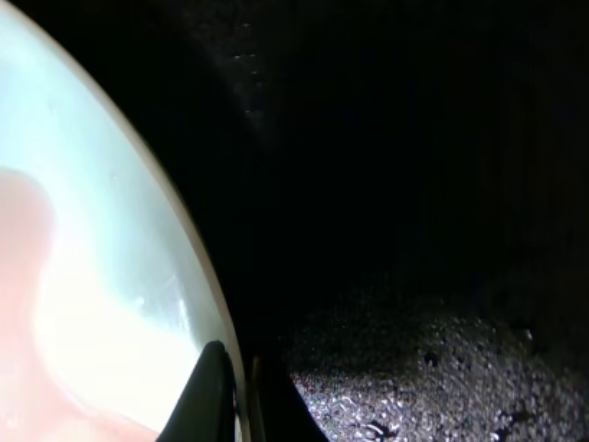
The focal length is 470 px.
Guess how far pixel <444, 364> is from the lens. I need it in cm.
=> Looks like 9.3 centimeters.
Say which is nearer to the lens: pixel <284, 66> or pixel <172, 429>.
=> That would be pixel <172, 429>.
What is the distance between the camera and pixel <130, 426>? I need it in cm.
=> The camera is 10.6 centimeters from pixel <130, 426>.
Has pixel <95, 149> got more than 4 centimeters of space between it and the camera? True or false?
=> True
